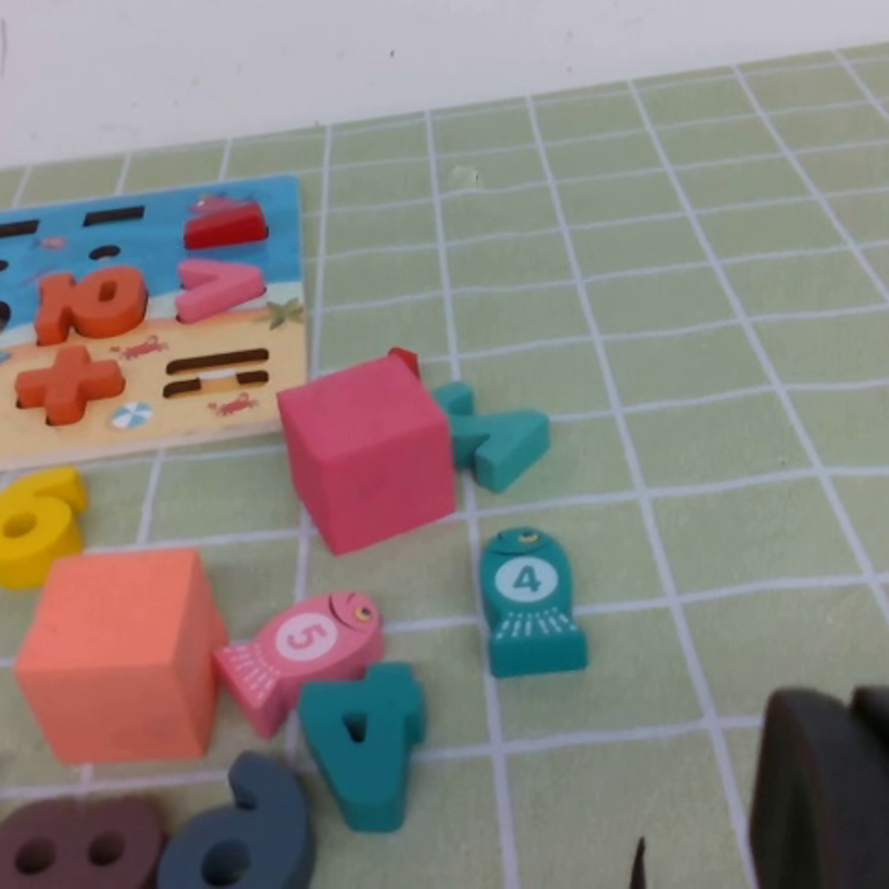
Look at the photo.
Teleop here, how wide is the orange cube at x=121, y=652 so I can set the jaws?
4.7 cm
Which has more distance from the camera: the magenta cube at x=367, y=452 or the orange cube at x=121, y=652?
the magenta cube
